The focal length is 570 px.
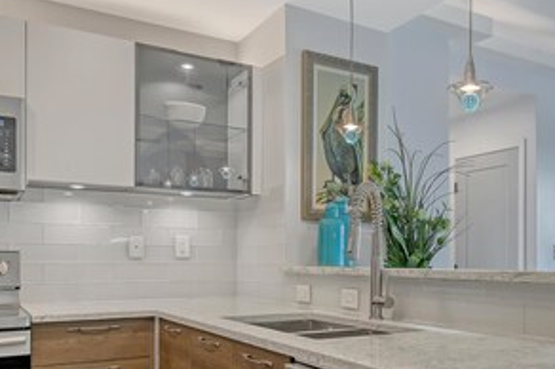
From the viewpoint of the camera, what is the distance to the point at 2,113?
2.61 metres

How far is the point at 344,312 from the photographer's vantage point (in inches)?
90.6

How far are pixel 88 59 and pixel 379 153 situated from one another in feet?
4.86

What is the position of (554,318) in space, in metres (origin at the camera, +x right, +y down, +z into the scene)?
(0.75, 0.36, 1.44)

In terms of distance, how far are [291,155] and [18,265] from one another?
1.38 m

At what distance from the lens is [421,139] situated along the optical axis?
3.36 m

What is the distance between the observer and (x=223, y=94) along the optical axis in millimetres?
3102

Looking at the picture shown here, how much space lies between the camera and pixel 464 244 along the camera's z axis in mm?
4764

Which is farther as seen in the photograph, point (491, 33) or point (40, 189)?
point (491, 33)

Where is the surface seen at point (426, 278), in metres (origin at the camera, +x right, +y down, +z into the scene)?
(0.52, 0.32, 1.90)

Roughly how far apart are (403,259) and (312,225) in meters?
0.78

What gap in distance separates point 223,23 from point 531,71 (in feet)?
7.83

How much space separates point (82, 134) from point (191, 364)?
1.22 m

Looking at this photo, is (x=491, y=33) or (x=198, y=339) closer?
(x=198, y=339)

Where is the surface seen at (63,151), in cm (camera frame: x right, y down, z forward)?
(-93, -13, 273)

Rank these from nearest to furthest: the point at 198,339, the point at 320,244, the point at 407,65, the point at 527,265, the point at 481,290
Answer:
1. the point at 481,290
2. the point at 198,339
3. the point at 320,244
4. the point at 407,65
5. the point at 527,265

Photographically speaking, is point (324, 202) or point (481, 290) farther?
point (324, 202)

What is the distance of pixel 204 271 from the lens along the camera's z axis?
326 cm

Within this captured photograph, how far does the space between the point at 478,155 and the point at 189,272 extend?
9.12 feet

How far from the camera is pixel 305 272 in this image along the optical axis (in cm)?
263

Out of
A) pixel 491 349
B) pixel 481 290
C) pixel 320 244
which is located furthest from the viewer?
pixel 320 244

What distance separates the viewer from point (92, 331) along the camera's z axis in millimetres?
2414

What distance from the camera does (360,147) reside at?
9.98 ft
